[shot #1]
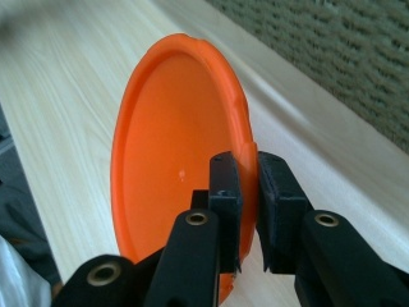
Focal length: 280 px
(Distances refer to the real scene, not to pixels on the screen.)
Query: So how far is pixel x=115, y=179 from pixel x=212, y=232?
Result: 15.8 centimetres
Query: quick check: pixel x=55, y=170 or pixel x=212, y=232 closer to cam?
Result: pixel x=212, y=232
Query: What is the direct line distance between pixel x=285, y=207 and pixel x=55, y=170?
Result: 24.4 centimetres
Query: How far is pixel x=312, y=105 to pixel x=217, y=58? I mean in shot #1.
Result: 12.9 centimetres
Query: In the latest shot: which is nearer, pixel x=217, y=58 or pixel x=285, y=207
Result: pixel x=285, y=207
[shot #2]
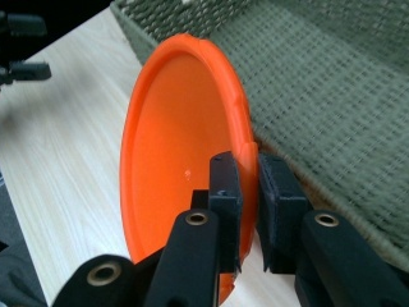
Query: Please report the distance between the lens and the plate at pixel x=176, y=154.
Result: 20.7 centimetres
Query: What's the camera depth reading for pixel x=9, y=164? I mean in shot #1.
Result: 128.1 centimetres
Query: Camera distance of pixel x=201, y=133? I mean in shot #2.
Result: 18.3 centimetres
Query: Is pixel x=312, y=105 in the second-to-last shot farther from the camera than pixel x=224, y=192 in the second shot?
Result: yes
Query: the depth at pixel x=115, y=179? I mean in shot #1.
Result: 20.8 centimetres
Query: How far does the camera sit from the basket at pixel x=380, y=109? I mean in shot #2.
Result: 30.7 centimetres
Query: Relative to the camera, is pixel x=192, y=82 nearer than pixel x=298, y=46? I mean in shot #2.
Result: yes
